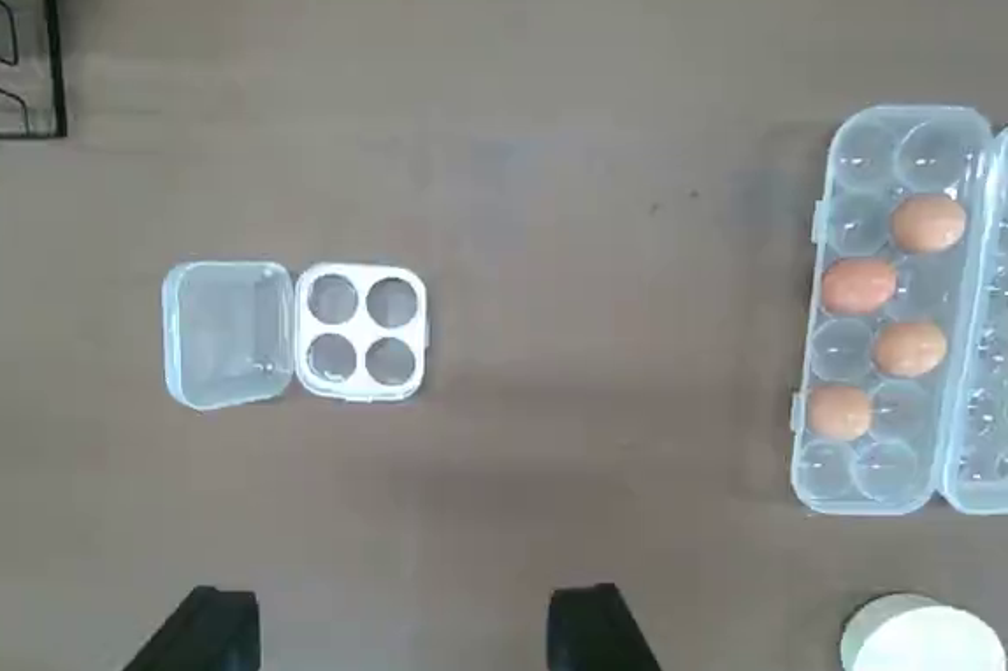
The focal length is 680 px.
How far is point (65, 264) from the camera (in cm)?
56.3
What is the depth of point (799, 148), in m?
0.515
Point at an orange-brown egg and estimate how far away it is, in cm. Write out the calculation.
Pixel: (908, 348)
Endpoints: (910, 322), (910, 376)
Size in the image = 376 − 322 = 54 px
Physical size ≈ 4.1 cm
Depth = focal length × physical size / size in the image = 680 × 4.1 / 54 = 51.6 cm
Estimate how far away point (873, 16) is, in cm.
49.4
